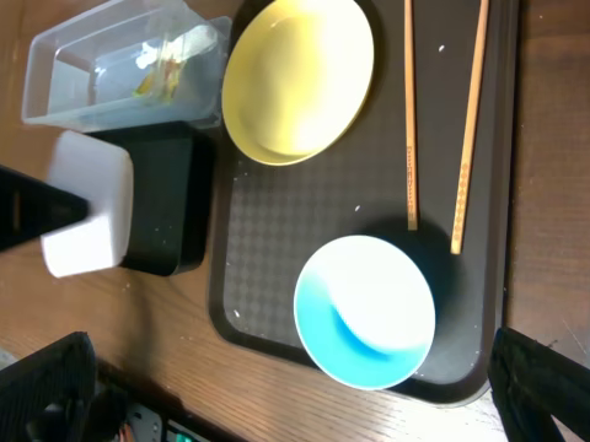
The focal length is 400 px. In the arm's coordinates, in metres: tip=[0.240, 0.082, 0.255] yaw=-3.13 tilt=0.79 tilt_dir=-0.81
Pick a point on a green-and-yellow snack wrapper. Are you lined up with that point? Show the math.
Green-and-yellow snack wrapper: at (162, 71)
Going straight down, the gripper lands at: (477, 298)
Error right in the picture: about -0.273 m
Error up in the picture: about 0.226 m
Picture right, in the arm's axes = (cos(yaw), sin(yaw)) = (cos(-3.13), sin(-3.13)) = (-1.000, -0.012)
Picture up, in the arm's axes = (-sin(yaw), cos(yaw)) = (0.012, -1.000)
Move = error right * picture right + error up * picture up = -0.273 * (-1.000, -0.012) + 0.226 * (0.012, -1.000) = (0.276, -0.223) m
Target = tip + move = (0.240, 0.082) + (0.276, -0.223) = (0.516, -0.141) m
Length of the move = sqrt(0.276^2 + (-0.223)^2) = 0.355 m
Lined up (within 0.02 m)? 0.355 >= 0.02, so no
